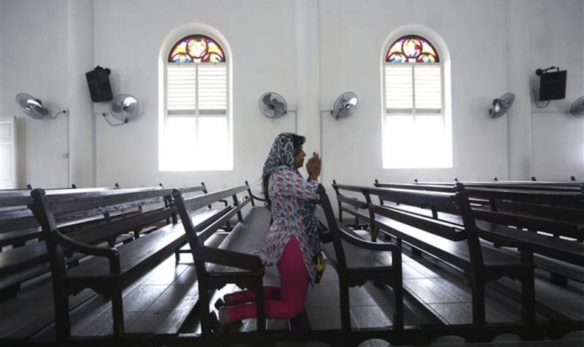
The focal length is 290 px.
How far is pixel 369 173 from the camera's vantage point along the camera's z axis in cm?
640

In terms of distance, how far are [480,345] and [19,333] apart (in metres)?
2.76

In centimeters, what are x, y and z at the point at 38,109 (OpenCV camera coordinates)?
(-520, -132, 592)

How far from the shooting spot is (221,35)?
20.8 feet

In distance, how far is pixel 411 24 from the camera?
21.3ft

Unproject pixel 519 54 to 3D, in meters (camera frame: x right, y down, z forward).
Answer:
(5.09, -2.66, 6.45)

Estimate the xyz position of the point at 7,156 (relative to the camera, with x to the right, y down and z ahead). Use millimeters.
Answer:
(-5989, -358, 6070)

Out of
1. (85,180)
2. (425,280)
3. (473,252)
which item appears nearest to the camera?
(473,252)

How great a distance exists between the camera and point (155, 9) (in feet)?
20.6

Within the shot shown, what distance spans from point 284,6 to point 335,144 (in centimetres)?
322

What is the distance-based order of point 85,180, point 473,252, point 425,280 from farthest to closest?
point 85,180 > point 425,280 > point 473,252

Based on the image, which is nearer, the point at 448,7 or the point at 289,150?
the point at 289,150

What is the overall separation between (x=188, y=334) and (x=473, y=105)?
23.8 ft

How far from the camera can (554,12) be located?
6777 millimetres

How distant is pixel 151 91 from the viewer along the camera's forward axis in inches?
246

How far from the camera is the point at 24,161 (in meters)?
6.21

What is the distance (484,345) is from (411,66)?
6433 millimetres

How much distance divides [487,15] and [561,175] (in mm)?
4071

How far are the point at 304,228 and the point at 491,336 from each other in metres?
1.26

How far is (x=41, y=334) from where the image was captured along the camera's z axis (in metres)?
1.76

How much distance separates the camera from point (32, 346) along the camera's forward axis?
1595mm

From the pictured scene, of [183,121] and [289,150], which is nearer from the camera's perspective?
[289,150]

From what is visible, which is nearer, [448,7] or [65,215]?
[65,215]
